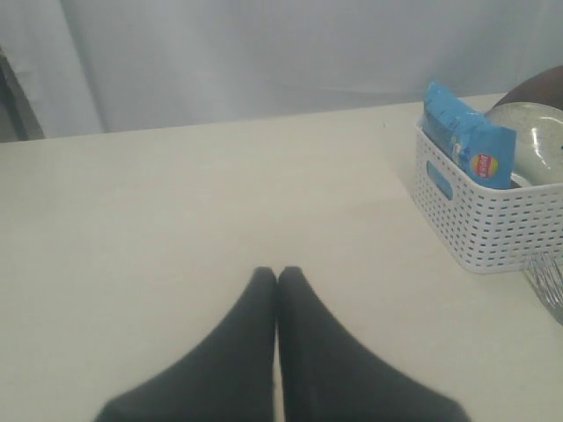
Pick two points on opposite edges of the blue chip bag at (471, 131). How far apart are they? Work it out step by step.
Actual span ≈ 4.3 cm
Opposite edges: (453, 161), (483, 114)
Apparent span = √((483 - 453)² + (161 - 114)²) = 56 px
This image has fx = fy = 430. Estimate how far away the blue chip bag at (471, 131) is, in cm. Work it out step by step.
Depth = focal length · actual span / apparent span = 430 · 4.3 / 56 = 33.0 cm
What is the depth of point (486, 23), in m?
0.906
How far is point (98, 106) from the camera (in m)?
0.860
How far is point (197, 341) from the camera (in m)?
0.326
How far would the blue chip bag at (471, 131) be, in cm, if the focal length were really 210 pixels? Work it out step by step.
Depth = focal length · actual span / apparent span = 210 · 4.3 / 56 = 16.1 cm
